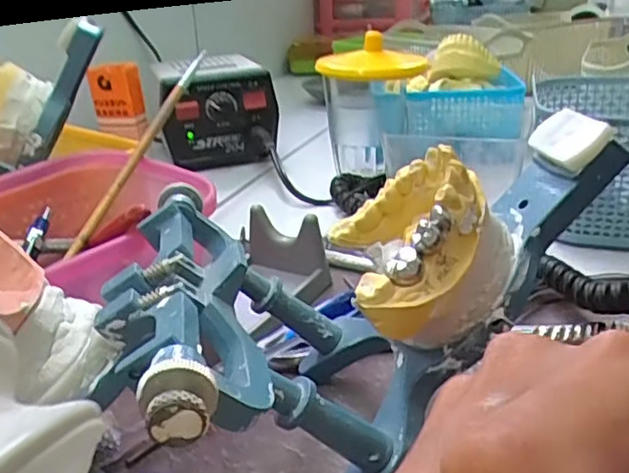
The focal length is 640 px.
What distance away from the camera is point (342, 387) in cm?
27.9

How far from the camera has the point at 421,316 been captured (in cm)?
19.4

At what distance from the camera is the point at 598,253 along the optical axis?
387 mm

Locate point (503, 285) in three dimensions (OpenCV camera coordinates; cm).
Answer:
(6.2, 1.6, 20.9)

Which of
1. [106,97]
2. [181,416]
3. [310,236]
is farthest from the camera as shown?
[106,97]

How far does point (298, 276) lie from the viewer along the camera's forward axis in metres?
0.360

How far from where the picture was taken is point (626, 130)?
0.348 metres

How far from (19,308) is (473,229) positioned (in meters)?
0.139

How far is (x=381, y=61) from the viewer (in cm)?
49.4

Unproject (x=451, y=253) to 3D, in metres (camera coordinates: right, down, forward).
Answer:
(0.043, 0.005, 0.199)

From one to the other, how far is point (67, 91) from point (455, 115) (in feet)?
1.008

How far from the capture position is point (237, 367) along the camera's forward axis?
0.186 metres

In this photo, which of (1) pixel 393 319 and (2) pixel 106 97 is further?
(2) pixel 106 97

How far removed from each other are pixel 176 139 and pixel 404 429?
40.5 centimetres

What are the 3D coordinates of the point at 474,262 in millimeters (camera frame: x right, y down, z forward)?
(50, 8, 202)

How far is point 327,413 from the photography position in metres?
0.199

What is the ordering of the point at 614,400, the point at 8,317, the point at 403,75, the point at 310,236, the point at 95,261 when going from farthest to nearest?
the point at 403,75
the point at 310,236
the point at 95,261
the point at 8,317
the point at 614,400

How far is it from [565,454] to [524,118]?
42.9 cm

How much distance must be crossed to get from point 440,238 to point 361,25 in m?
0.927

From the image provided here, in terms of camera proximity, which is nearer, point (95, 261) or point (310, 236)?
point (95, 261)

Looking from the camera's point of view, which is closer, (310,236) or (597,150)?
(597,150)

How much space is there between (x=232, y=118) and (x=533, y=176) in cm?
37.6

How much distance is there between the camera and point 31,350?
193 millimetres
